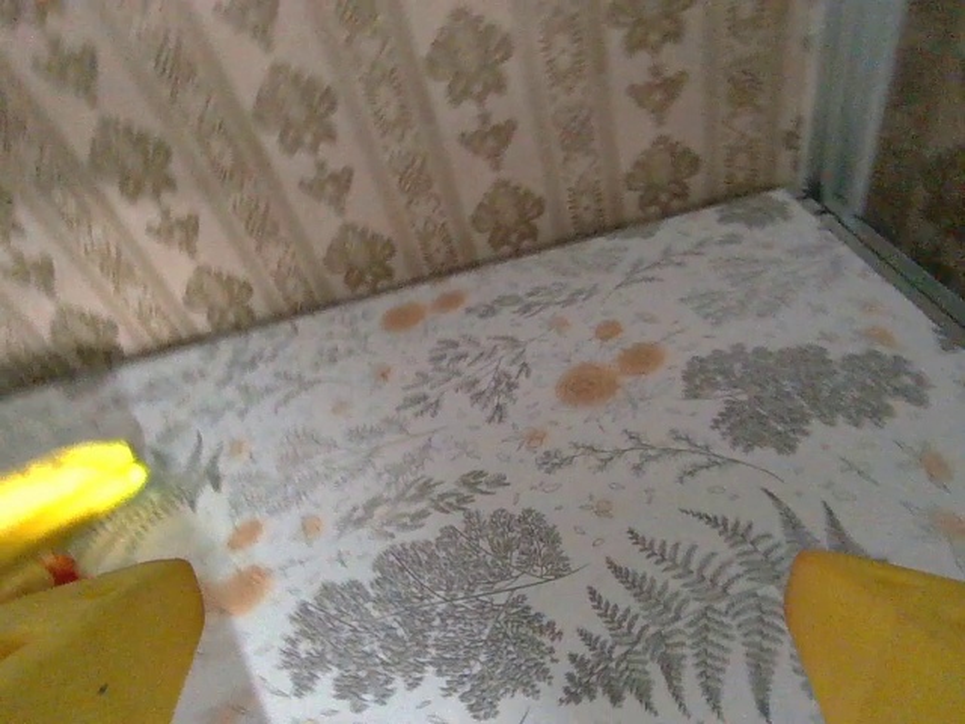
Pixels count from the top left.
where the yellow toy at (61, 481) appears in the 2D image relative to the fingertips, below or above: above
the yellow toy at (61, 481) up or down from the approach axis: down
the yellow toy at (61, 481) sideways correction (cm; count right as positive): -26.8
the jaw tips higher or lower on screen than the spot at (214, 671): higher
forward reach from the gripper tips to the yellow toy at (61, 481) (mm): 233
